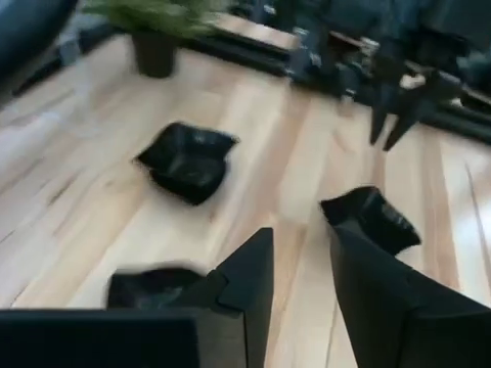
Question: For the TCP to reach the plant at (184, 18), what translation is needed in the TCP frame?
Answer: left by 12.3 cm; up by 11.3 cm; forward by 35.9 cm

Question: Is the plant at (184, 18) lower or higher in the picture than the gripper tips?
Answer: higher

